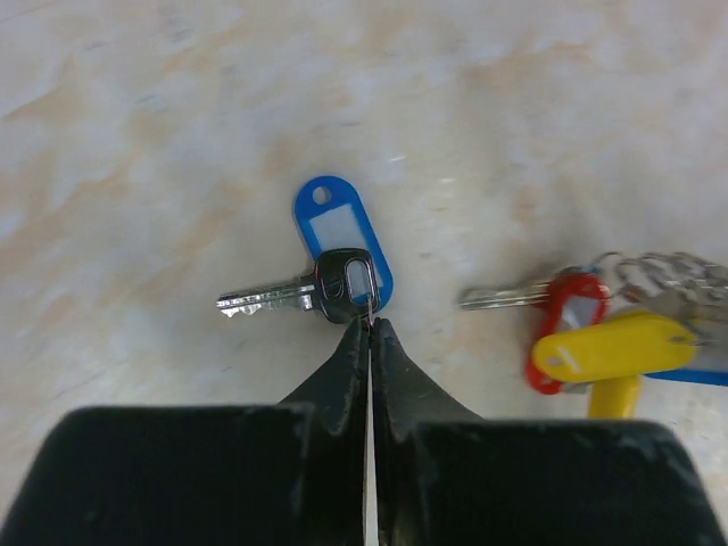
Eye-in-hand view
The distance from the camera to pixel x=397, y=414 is 2.9 in.
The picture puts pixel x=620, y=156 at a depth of 6.7 in.
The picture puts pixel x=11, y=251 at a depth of 5.1 in.
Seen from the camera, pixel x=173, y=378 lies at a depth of 5.7 in.
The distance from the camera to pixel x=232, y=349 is 5.8 in.
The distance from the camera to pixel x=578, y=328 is 5.8 in.
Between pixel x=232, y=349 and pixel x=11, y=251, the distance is 2.8 in.
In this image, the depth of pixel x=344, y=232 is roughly 5.9 in.
